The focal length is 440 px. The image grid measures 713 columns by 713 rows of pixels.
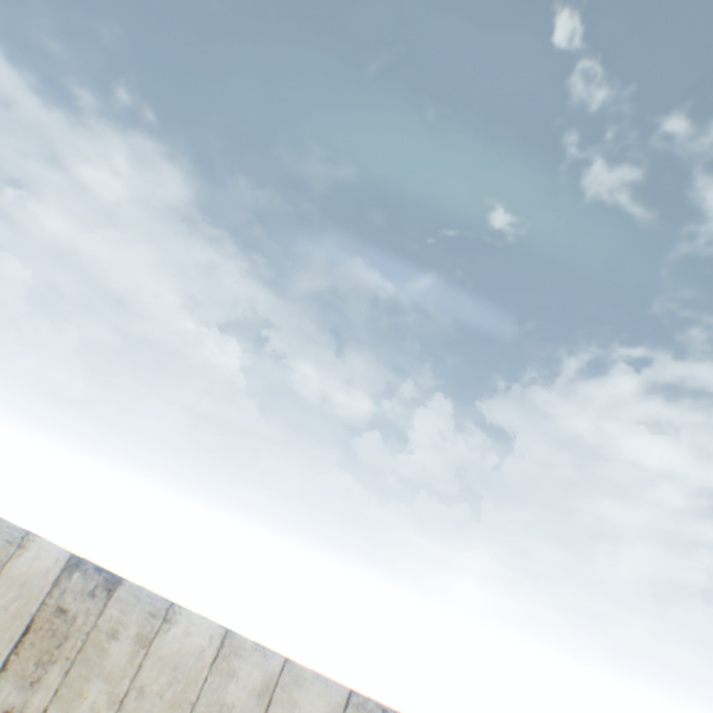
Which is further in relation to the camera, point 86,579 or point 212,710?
point 86,579

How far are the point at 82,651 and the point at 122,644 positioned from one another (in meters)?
0.74

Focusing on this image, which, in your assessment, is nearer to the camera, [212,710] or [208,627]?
[212,710]

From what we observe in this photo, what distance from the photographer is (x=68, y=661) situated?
8402 millimetres

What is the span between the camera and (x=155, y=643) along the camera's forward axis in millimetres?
8270

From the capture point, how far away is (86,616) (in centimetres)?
872

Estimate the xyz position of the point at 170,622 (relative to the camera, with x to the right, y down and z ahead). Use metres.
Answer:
(-3.31, 4.86, 8.39)

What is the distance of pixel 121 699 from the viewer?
794 centimetres

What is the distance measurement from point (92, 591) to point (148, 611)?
1.28 meters

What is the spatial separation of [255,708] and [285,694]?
0.53 metres

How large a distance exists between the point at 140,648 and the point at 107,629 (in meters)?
0.79

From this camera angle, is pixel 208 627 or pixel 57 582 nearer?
pixel 208 627

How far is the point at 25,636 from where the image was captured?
8.75 m

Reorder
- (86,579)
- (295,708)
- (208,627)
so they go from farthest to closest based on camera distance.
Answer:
(86,579) → (208,627) → (295,708)

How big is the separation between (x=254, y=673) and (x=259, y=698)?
1.20 ft

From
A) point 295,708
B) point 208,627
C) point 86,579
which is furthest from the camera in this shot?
point 86,579

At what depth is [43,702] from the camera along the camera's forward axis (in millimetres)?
8146

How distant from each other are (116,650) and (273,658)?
2910mm

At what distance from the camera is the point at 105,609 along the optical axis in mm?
8718

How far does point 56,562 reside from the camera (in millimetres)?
9348

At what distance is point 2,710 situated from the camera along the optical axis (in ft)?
26.9

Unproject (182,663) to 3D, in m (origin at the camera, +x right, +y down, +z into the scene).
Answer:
(-2.98, 5.38, 8.02)

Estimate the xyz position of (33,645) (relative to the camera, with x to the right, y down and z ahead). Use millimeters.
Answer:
(-5839, 5328, 8644)
